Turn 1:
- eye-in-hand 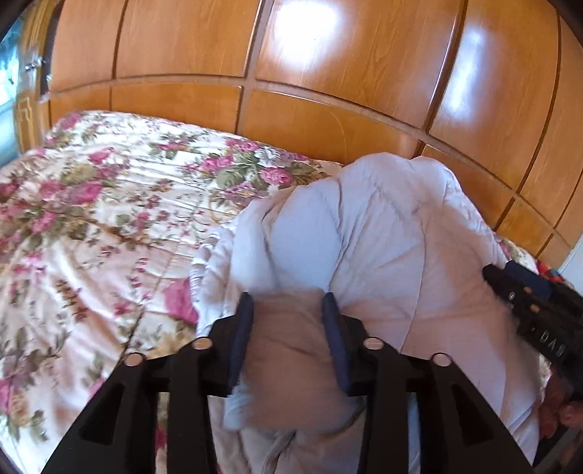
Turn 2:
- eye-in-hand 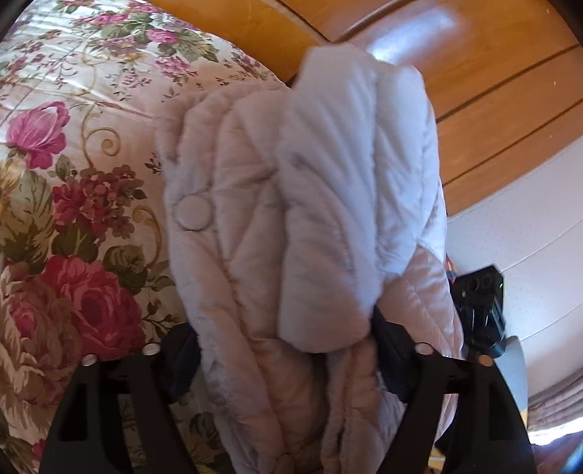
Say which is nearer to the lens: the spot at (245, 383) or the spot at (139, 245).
The spot at (245, 383)

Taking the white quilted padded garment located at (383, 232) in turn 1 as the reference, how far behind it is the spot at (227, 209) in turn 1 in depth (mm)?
130 mm

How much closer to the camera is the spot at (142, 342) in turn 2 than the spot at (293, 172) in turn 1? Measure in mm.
287 mm

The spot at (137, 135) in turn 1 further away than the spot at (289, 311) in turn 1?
Yep

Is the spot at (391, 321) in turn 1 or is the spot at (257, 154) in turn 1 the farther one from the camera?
The spot at (257, 154) in turn 1

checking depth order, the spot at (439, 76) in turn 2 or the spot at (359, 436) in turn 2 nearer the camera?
The spot at (359, 436) in turn 2

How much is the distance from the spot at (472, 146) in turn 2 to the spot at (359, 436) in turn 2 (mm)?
954 mm

